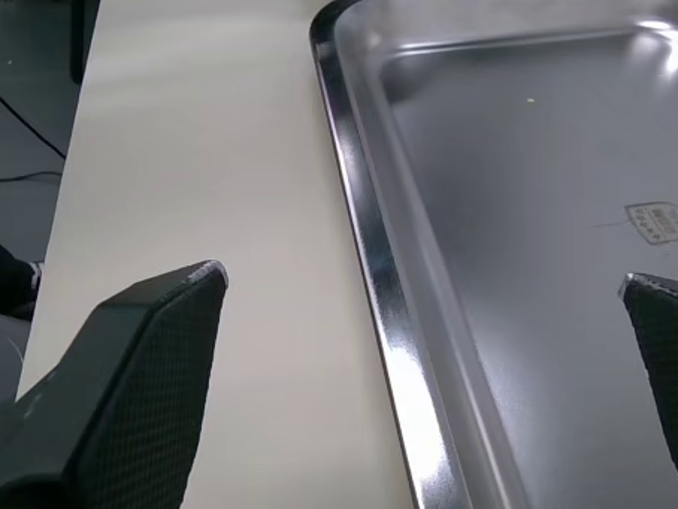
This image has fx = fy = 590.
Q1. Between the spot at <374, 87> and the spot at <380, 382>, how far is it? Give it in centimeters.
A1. roughly 14 centimetres

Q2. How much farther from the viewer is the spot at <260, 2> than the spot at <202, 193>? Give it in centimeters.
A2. roughly 10 centimetres

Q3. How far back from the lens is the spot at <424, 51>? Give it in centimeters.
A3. roughly 28 centimetres

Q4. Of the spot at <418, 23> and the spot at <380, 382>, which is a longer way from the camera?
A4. the spot at <418, 23>

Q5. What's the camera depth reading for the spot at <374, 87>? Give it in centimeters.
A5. roughly 25 centimetres

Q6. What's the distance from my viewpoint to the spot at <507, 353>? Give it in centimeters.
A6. roughly 17 centimetres

